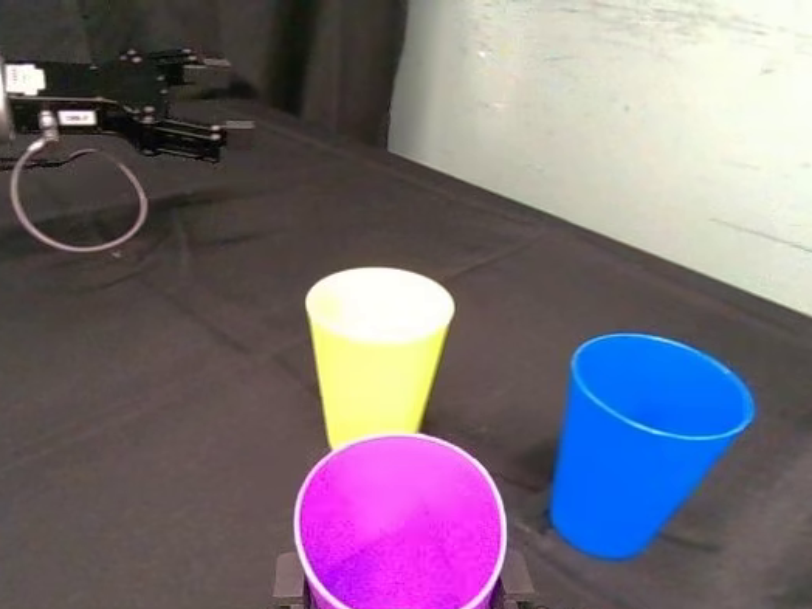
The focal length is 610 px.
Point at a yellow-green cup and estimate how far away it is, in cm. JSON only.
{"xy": [380, 318], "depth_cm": 29.4}
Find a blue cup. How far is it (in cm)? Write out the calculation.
Location: (656, 409)
Opposite edges: (552, 520), (695, 349)
Span in the image = √((695 − 552)² + (520 − 349)²) = 223 px
Real span ≈ 9.4 cm
Depth = focal length × real span ÷ span in the image = 610 × 9.4 ÷ 223 = 25.7 cm
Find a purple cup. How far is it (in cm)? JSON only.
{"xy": [402, 518], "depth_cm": 19.0}
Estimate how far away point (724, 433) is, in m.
0.23
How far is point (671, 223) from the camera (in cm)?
74.7
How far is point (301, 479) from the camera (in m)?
0.29
